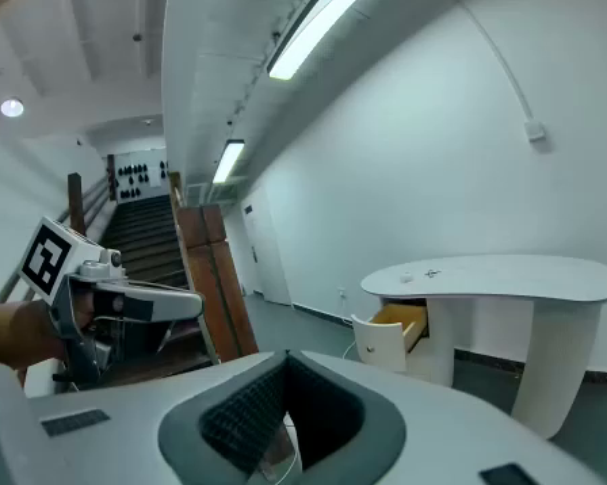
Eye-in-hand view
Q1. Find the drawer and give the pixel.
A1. [400, 317]

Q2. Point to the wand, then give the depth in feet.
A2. not in frame

